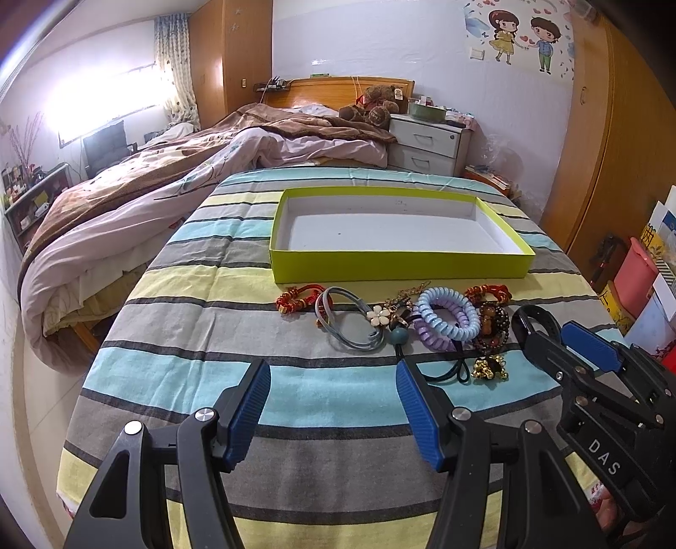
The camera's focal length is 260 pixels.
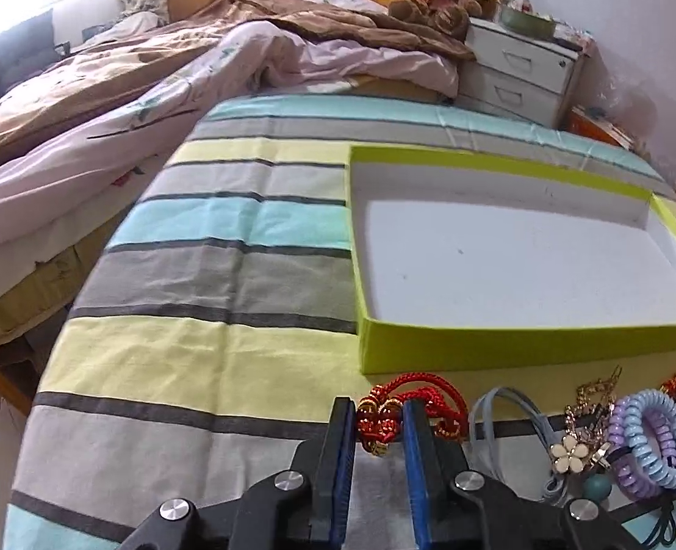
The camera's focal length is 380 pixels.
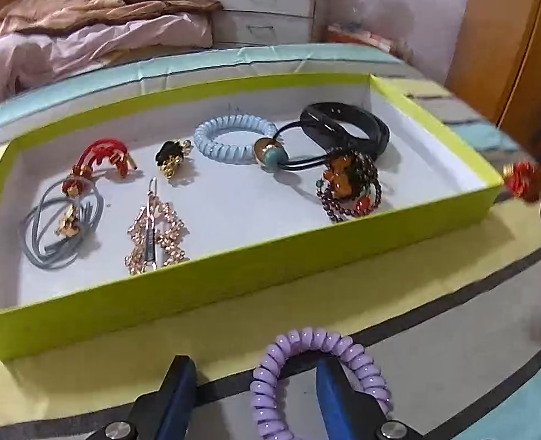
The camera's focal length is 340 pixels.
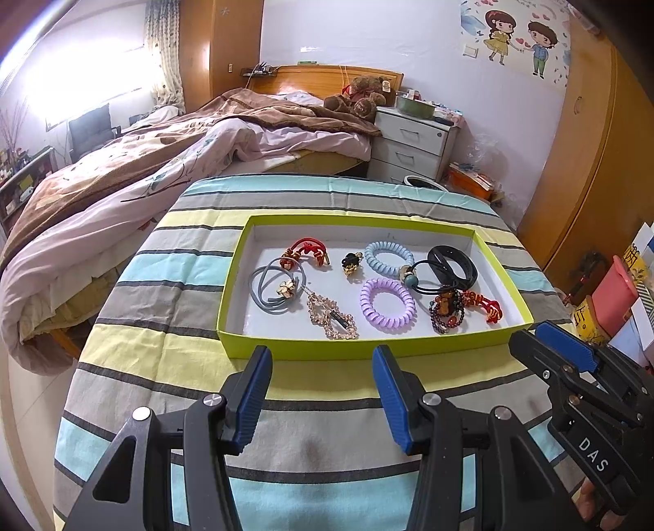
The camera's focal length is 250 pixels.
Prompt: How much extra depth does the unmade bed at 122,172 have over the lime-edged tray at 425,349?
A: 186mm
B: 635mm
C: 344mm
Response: C

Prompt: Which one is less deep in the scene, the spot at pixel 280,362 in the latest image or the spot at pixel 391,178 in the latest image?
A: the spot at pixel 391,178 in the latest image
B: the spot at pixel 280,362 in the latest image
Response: B

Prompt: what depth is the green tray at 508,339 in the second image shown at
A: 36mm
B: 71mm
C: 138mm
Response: C

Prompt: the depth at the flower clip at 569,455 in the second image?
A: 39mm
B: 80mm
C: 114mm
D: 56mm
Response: C

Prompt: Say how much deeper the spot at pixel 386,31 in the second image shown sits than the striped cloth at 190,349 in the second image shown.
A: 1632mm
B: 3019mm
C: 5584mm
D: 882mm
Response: D

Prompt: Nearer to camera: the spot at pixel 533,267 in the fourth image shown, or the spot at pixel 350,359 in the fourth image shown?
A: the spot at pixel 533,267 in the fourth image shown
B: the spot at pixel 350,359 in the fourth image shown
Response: B

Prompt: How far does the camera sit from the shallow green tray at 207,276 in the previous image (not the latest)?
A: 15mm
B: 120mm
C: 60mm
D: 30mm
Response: B

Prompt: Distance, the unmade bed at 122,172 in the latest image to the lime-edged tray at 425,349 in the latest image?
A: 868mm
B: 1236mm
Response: A

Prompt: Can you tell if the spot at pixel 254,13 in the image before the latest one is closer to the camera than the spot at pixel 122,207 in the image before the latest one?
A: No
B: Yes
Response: A

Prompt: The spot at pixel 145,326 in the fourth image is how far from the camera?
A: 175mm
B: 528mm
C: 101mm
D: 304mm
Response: A

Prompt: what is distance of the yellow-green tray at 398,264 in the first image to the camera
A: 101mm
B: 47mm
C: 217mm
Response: C

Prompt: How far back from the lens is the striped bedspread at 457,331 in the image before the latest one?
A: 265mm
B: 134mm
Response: B

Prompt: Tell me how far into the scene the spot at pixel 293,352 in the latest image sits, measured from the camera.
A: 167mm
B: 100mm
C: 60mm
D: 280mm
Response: A

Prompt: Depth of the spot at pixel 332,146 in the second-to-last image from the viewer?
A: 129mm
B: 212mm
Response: B

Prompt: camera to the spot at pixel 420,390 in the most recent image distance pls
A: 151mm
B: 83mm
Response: B

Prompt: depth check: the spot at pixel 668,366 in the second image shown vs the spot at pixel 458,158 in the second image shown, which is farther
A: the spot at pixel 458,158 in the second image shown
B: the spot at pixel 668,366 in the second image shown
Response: A

